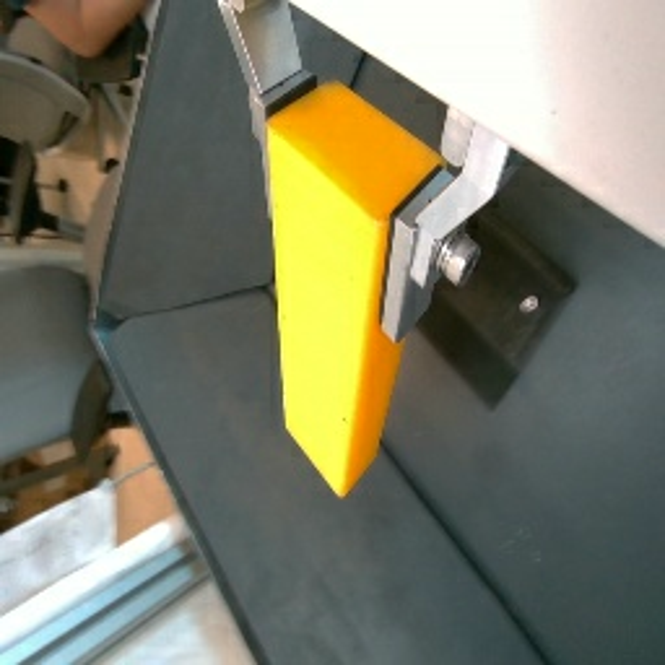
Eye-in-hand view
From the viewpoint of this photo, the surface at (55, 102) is 62 in away.
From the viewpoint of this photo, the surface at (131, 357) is 21 in away.
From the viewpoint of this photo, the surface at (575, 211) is 14 in away.
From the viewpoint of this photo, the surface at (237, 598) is 17 in away.
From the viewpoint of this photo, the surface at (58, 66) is 62 in away.
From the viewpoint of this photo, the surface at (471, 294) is 16 in away.
